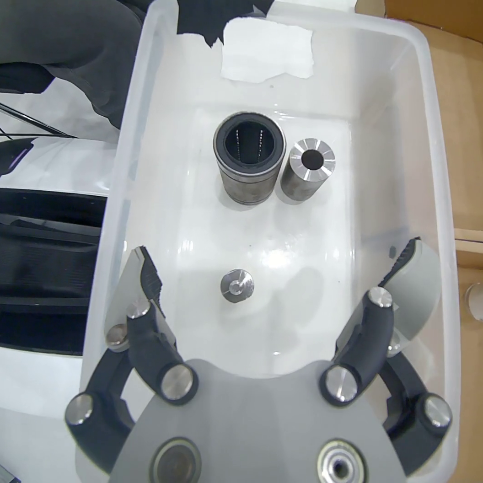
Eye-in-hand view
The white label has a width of 47mm.
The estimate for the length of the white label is 73mm.
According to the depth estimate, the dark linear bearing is 185mm from the camera.
